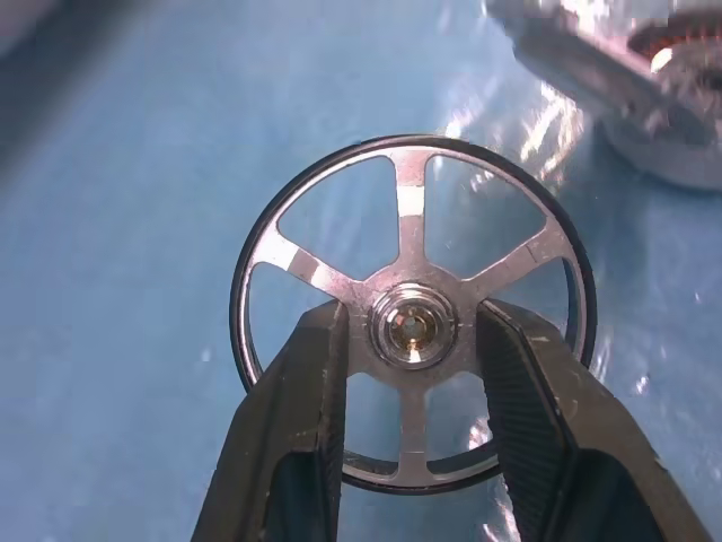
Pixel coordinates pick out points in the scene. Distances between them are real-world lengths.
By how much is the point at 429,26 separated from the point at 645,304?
223mm

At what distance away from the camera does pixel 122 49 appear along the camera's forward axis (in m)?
0.36

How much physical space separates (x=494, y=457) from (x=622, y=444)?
0.04 metres

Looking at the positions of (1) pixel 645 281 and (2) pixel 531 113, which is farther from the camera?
(2) pixel 531 113

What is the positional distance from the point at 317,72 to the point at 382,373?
25.5cm

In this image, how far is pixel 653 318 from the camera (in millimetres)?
181

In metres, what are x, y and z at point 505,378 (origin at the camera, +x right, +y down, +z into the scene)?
(0.025, 0.018, 0.078)

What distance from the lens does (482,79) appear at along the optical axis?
0.862ft

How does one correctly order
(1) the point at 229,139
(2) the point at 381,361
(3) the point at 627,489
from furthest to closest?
(1) the point at 229,139 > (2) the point at 381,361 > (3) the point at 627,489

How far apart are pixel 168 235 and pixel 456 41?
216mm

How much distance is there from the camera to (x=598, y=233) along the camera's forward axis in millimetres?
201

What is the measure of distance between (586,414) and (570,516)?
0.01m

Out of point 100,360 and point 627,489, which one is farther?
point 100,360

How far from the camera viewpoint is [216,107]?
300mm

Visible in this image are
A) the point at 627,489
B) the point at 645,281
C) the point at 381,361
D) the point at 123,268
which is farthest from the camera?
the point at 123,268

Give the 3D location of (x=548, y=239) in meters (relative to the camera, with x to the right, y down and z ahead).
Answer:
(0.040, -0.007, 0.095)

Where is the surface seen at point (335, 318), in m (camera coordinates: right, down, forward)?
(-0.005, 0.008, 0.081)

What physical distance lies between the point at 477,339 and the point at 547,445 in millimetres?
32

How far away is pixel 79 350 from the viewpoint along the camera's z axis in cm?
23.1

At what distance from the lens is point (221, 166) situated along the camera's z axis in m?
0.27

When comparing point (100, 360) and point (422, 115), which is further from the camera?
point (422, 115)

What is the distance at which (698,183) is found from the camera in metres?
0.19

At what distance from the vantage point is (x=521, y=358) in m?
0.07
